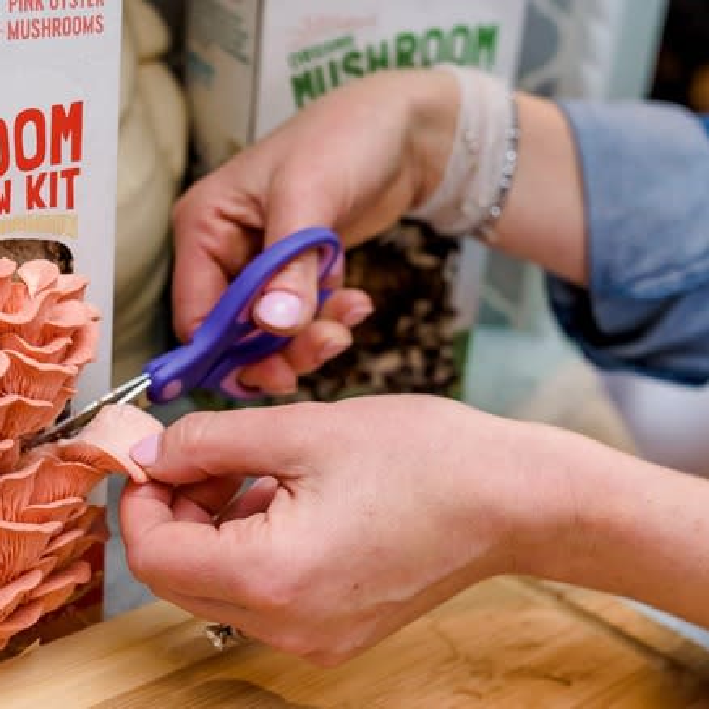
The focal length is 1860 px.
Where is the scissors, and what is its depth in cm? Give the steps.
Pixel: (217, 337)
Opposite edges: (33, 444), (337, 243)
Apparent size = sqrt((337 - 33)**2 + (444 - 243)**2) = 364 px
Actual size ~ 13.2 cm
Depth = focal length * actual size / apparent size = 1860 * 13.2 / 364 = 67.5 cm
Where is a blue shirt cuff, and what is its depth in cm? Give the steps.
Pixel: (651, 245)
Opposite edges: (638, 106), (667, 377)
Apparent size = sqrt((667 - 638)**2 + (377 - 106)**2) = 273 px
Actual size ~ 12.3 cm
Depth = focal length * actual size / apparent size = 1860 * 12.3 / 273 = 83.8 cm
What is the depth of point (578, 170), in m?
0.834
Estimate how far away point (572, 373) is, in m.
1.001
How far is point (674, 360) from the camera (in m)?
0.863
